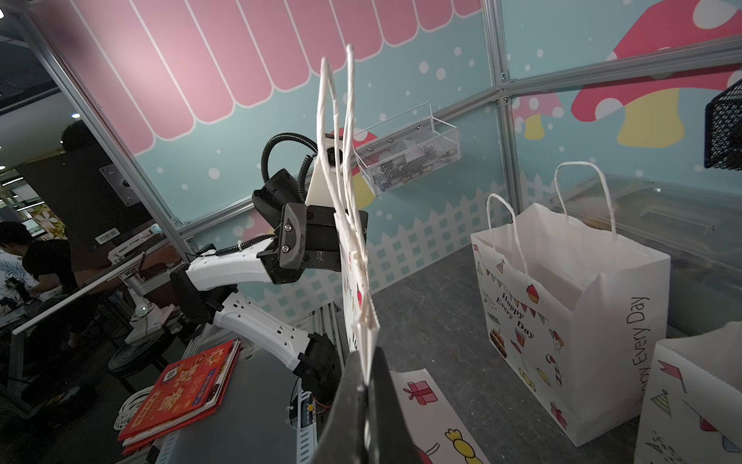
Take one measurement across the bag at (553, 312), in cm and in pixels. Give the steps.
Real size ~ 30.8 cm
Edges: (501, 355), (639, 243)
Apparent size = sqrt((639 - 501)**2 + (355 - 243)**2) = 178 px
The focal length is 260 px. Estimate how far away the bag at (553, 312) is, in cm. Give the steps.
Depth = focal length * real size / apparent size = 260 * 30.8 / 178 = 45.0 cm
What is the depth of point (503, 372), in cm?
52.3
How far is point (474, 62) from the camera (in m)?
0.767
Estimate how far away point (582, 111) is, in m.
0.616
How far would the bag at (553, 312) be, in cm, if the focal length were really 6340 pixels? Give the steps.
Depth = focal length * real size / apparent size = 6340 * 30.8 / 178 = 1097.0 cm
